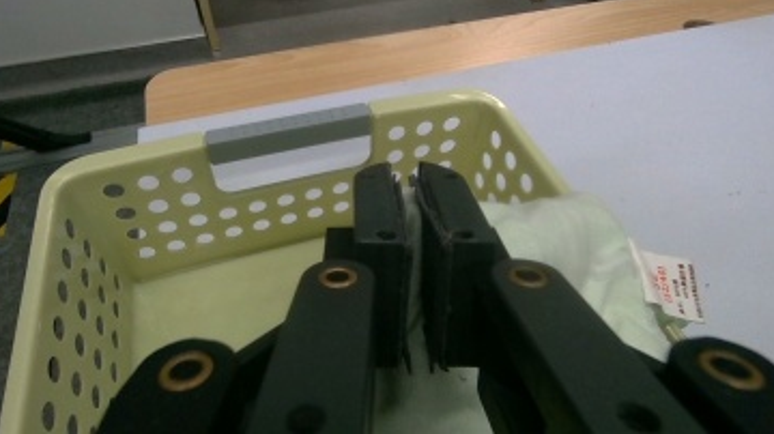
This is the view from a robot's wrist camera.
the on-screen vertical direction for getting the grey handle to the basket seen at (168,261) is down
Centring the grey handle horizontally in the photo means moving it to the right.
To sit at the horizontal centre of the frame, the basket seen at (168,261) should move right.
